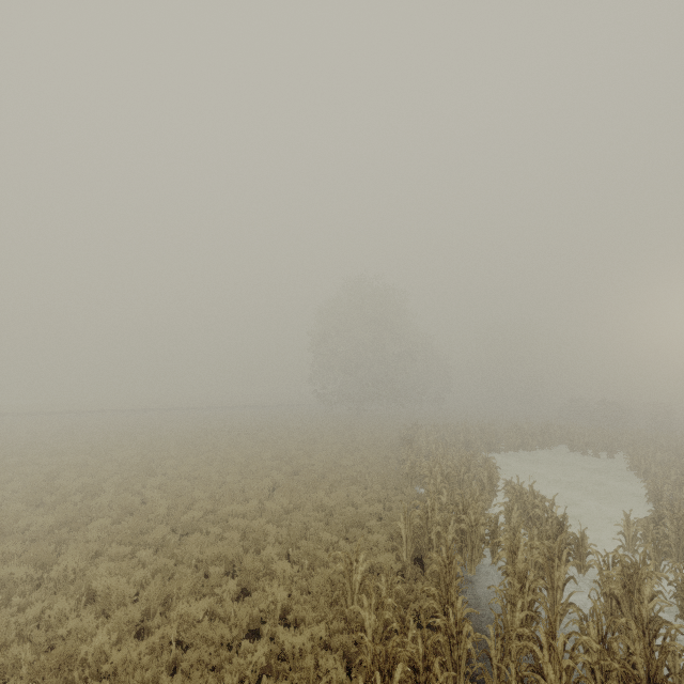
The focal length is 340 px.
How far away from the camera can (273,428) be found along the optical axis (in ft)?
105

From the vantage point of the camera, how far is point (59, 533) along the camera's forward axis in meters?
9.95

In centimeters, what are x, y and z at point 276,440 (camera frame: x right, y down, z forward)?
(-487, 733, 2536)

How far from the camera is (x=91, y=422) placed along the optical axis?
31.3 m

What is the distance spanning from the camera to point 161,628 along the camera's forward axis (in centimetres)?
606

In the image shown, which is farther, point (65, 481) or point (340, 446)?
point (340, 446)

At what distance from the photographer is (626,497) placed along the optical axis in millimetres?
18125

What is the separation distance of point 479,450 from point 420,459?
8.50 m

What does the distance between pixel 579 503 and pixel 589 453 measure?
14.2 metres

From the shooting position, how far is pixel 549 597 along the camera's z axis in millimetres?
7355

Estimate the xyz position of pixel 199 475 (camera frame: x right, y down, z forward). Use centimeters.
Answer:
(-680, 634, 1630)

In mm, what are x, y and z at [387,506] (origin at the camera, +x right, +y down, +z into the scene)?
(1783, 6438, 13422)

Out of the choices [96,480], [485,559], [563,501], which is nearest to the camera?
[485,559]

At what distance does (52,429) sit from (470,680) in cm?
3310

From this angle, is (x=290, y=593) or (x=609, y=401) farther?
(x=609, y=401)

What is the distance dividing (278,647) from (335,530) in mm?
4476

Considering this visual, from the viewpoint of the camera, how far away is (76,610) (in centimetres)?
692

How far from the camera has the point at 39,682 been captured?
17.3ft

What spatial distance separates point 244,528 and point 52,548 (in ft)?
16.3

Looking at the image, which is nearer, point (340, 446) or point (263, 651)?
point (263, 651)

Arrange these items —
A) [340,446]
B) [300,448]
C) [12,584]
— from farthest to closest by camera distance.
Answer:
[340,446] > [300,448] > [12,584]

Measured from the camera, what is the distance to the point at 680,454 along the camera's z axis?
21.2 metres
